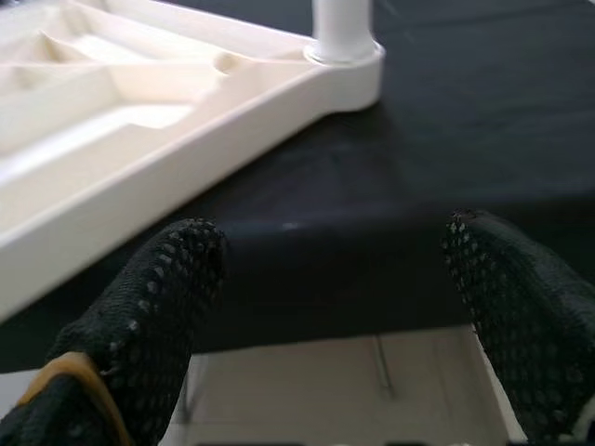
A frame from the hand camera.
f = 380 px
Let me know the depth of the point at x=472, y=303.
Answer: Its depth is about 8.7 centimetres.
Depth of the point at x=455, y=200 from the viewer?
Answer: Approximately 21.8 centimetres.
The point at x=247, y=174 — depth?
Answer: Roughly 25.2 centimetres.
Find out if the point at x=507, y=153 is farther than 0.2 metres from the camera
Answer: Yes.
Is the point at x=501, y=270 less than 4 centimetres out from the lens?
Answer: No.
